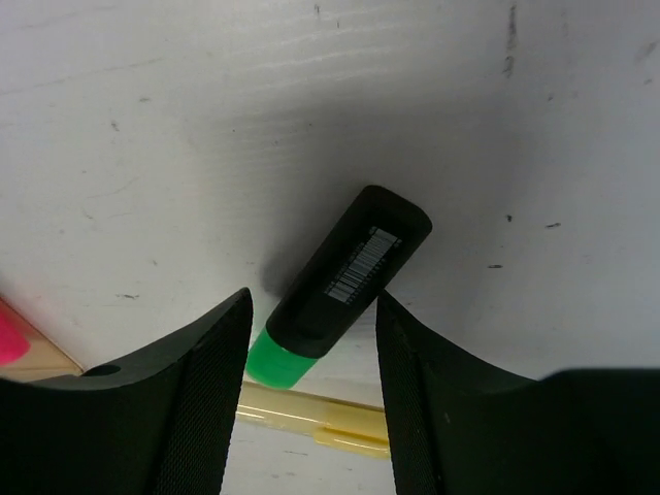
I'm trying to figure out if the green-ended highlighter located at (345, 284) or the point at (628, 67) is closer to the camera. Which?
the point at (628, 67)
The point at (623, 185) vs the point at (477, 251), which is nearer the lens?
the point at (623, 185)
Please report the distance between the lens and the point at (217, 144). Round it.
approximately 12 centimetres
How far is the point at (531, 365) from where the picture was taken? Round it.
approximately 16 centimetres
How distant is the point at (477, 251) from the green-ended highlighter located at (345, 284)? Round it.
approximately 4 centimetres
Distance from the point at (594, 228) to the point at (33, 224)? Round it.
approximately 20 centimetres
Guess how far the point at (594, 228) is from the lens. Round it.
approximately 12 centimetres
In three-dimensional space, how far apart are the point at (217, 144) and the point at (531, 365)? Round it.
approximately 15 centimetres
